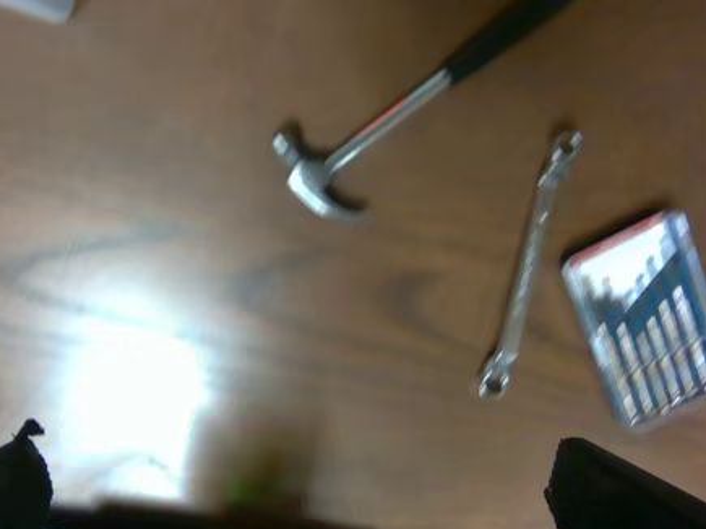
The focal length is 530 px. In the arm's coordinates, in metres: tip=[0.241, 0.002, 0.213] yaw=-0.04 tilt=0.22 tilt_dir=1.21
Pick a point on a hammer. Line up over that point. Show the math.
Hammer: pixel (315, 169)
Where the gripper would land: (269, 264)
Offset right in the picture ≈ 0.027 m
Offset up in the picture ≈ 0.056 m
Picture right, in the arm's axes = (cos(yaw), sin(yaw)) = (cos(-0.04), sin(-0.04)) = (0.999, -0.040)
Picture up, in the arm's axes = (-sin(yaw), cos(yaw)) = (0.040, 0.999)
Move = offset right * picture right + offset up * picture up = 0.027 * (0.999, -0.040) + 0.056 * (0.040, 0.999) = (0.029, 0.055) m
Goal = tip + move = (0.241, 0.002) + (0.029, 0.055) = (0.270, 0.057) m
Length of the move = sqrt(0.029^2 + 0.055^2) = 0.062 m
Lined up before moving (within 0.02 m)? 0.062 >= 0.02, so no
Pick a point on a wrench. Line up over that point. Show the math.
Wrench: pixel (495, 375)
Where the gripper would land: (269, 264)
Offset right in the picture ≈ 0.147 m
Offset up in the picture ≈ -0.073 m
Picture right, in the arm's axes = (cos(yaw), sin(yaw)) = (cos(-0.04), sin(-0.04)) = (0.999, -0.040)
Picture up, in the arm's axes = (-sin(yaw), cos(yaw)) = (0.040, 0.999)
Move = offset right * picture right + offset up * picture up = 0.147 * (0.999, -0.040) + (-0.073) * (0.040, 0.999) = (0.144, -0.079) m
Goal = tip + move = (0.241, 0.002) + (0.144, -0.079) = (0.385, -0.077) m
Length of the move = sqrt(0.144^2 + (-0.079)^2) = 0.164 m
Lined up before moving (within 0.02 m)? 0.164 >= 0.02, so no
